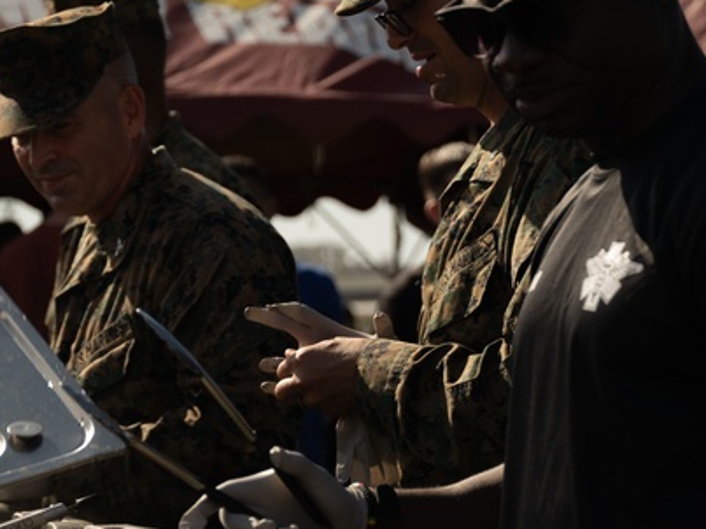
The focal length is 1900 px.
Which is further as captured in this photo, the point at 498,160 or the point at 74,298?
the point at 74,298

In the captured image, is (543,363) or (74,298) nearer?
(543,363)

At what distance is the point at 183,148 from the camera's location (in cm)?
428

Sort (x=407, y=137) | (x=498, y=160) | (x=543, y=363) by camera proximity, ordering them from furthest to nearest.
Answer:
(x=407, y=137) > (x=498, y=160) > (x=543, y=363)

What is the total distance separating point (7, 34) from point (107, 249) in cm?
45

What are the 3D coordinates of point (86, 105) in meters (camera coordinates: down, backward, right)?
(-0.30, -3.59, -0.50)

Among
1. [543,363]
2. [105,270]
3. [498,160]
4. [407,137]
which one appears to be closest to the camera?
[543,363]

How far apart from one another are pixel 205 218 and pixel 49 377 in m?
0.91

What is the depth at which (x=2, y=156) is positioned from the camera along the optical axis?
1075 centimetres

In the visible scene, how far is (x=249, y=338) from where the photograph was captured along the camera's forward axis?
3278 millimetres

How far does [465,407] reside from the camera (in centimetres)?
250

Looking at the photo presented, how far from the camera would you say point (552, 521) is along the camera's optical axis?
6.31 ft

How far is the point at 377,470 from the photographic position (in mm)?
2858

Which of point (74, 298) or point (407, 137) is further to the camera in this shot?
point (407, 137)

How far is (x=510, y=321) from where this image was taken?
8.14 feet

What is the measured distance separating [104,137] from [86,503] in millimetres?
759

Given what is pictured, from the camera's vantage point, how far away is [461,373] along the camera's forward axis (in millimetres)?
2528

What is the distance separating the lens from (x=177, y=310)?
3306mm

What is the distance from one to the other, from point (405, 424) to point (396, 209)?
9624mm

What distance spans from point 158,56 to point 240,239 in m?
1.01

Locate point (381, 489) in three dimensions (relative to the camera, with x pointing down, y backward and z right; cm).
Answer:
(29, -241, 4)

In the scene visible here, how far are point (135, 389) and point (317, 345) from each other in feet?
2.13

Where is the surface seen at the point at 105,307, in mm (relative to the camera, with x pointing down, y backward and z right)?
(79, -3494, -455)
